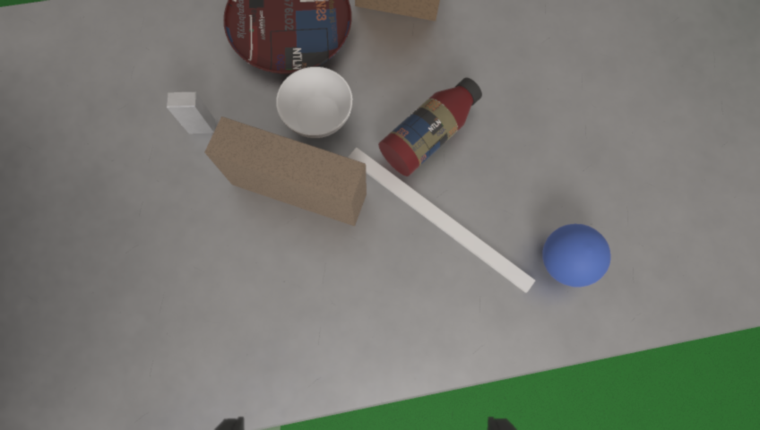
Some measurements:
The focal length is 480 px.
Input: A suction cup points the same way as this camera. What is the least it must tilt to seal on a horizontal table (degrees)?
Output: around 15 degrees
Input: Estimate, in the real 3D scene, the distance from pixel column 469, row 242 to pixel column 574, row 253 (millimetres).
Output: around 108 mm
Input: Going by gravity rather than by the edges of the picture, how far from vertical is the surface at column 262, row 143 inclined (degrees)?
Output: around 90 degrees
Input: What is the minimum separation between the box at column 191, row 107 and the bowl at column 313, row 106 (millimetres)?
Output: around 78 mm
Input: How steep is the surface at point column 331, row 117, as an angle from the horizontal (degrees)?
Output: around 0 degrees
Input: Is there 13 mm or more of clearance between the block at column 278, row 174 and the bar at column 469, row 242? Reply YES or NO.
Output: YES
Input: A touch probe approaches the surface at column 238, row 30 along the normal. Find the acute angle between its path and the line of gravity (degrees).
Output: around 21 degrees
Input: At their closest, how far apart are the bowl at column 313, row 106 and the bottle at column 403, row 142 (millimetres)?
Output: around 44 mm
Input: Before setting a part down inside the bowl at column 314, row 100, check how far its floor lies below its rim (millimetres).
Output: around 34 mm
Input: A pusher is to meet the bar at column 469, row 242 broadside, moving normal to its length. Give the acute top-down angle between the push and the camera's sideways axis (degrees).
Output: around 56 degrees
